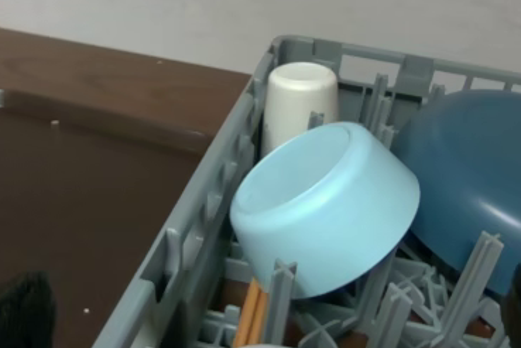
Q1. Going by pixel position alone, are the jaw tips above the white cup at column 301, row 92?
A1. No

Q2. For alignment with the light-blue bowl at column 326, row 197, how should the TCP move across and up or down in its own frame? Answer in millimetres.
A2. Right by 28 millimetres; down by 53 millimetres

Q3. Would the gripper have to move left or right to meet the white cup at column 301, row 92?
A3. Right

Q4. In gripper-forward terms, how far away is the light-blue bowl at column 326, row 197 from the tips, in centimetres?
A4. About 12.8 centimetres

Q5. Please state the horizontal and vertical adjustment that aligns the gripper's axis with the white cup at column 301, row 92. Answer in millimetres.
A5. Right by 22 millimetres; down by 46 millimetres

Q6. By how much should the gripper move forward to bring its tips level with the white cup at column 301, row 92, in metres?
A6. About 0.269 metres

